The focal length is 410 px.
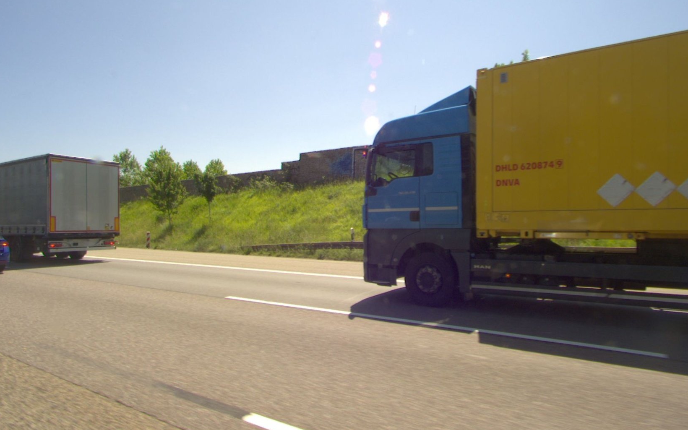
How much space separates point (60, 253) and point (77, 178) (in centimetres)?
556

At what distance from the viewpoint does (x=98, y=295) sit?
8.82 meters

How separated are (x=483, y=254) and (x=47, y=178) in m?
15.8

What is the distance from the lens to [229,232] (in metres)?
28.0

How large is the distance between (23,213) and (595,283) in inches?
766

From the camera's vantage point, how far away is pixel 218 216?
31.4 metres

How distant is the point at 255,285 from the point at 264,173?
2530cm

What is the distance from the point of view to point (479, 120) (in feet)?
23.4

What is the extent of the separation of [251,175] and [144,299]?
28.0 metres

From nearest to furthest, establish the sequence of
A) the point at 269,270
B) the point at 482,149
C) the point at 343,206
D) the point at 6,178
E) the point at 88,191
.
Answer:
the point at 482,149 → the point at 269,270 → the point at 88,191 → the point at 6,178 → the point at 343,206

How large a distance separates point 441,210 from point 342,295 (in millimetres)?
2908

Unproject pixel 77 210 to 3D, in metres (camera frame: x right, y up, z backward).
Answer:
(-10.10, 0.17, -15.84)

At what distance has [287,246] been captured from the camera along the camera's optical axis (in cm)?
1973

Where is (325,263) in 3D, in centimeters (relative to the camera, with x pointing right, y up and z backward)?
(-72, -183, -1603)

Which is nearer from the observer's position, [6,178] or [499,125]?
[499,125]

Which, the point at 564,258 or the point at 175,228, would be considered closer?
the point at 564,258

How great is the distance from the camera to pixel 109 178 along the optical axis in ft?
55.4

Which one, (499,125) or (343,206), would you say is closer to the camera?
(499,125)

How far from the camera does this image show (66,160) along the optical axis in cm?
1557

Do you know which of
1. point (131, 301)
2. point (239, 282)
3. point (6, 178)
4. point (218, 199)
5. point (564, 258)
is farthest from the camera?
point (218, 199)

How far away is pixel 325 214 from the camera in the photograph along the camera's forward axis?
79.8 ft

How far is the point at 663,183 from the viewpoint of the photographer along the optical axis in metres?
5.52

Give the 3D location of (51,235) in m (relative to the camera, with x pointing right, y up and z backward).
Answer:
(-10.63, -0.73, -15.18)
